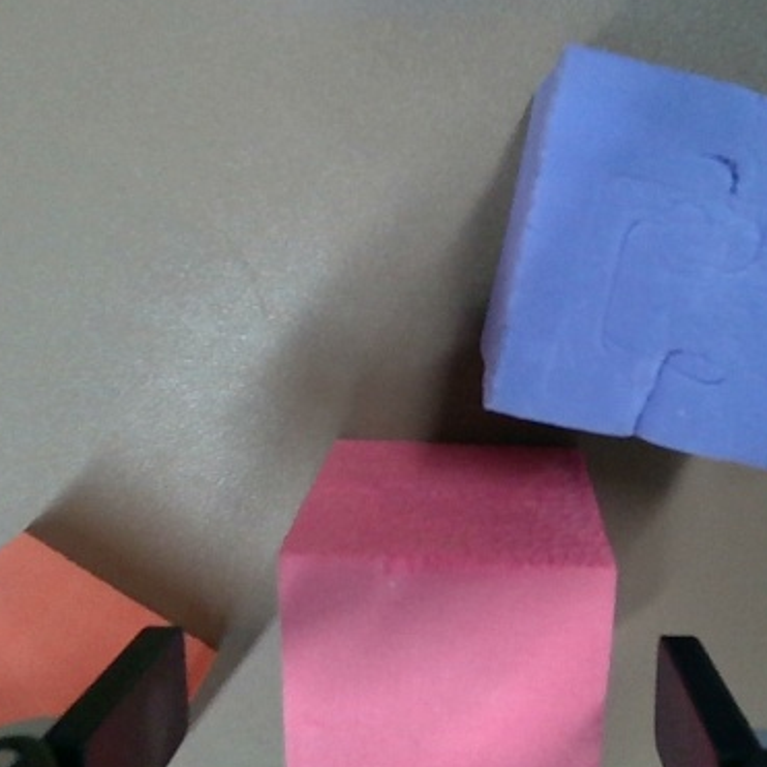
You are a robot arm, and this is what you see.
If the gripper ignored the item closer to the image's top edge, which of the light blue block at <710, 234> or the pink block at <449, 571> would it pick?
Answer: The pink block.
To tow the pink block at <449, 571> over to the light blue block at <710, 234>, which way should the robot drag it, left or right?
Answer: Right.
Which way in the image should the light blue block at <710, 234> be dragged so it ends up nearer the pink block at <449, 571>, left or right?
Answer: Left.
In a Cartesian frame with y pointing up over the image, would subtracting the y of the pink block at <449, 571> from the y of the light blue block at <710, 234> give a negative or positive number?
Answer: Positive.
